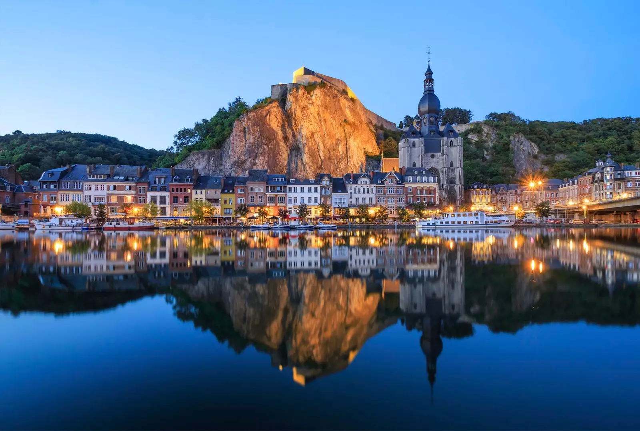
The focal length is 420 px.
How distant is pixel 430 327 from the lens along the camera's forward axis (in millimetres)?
8336

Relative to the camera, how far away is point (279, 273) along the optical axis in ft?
49.2

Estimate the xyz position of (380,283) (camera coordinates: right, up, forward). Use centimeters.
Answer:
(188, -210, 1292)

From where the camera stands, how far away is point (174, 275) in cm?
1454

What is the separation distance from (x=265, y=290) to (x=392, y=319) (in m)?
4.14

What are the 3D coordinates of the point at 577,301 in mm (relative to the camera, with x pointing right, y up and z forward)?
(6410, -2152, 10375)

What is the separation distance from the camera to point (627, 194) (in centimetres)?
6228

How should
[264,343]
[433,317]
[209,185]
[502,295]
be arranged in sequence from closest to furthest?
[264,343], [433,317], [502,295], [209,185]

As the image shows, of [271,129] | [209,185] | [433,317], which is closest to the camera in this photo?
[433,317]

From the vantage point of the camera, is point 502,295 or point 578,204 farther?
point 578,204

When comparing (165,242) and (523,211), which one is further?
(523,211)

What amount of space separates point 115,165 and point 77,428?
217ft

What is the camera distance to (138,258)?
19359mm

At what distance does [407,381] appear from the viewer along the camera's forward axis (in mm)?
5887

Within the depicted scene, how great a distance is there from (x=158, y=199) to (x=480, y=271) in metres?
54.4

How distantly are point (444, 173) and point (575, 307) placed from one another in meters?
71.6

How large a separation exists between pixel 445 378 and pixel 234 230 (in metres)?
45.6

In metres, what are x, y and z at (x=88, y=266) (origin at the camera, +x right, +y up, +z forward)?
(-9.23, -2.04, 16.59)

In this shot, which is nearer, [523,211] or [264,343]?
[264,343]

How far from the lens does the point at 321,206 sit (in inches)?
2482

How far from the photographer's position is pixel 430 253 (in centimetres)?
2170

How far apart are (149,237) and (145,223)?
2109 centimetres

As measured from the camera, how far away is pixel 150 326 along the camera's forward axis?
8422 mm
